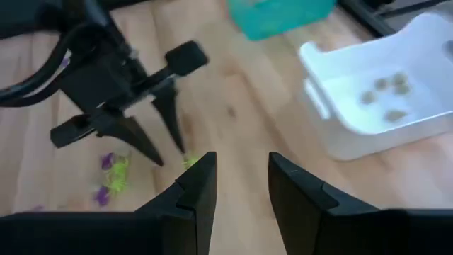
The white bin at (413, 53) sits 14.0 inches from the gripper's fingertips.
